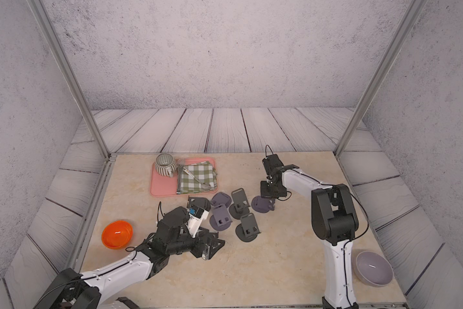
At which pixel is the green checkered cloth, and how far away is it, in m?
(204, 172), 1.144 m
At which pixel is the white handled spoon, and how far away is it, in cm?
(207, 186), 107.8 cm
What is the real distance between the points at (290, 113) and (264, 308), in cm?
79.4
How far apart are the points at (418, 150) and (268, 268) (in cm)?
62.9
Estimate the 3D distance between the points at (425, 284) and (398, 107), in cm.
59.9
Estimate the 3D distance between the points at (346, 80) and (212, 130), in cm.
59.3
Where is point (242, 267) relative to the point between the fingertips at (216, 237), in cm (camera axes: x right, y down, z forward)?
9.4, 11.9, 5.6
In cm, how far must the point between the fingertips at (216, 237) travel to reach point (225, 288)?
17.7
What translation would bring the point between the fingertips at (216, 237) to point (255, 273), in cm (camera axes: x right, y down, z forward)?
13.9, 13.7, 4.0
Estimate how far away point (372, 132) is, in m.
1.016
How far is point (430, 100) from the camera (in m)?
0.743
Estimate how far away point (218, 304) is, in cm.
79.4
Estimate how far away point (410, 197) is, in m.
0.829
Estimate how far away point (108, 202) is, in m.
1.058
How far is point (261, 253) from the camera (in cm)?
90.3
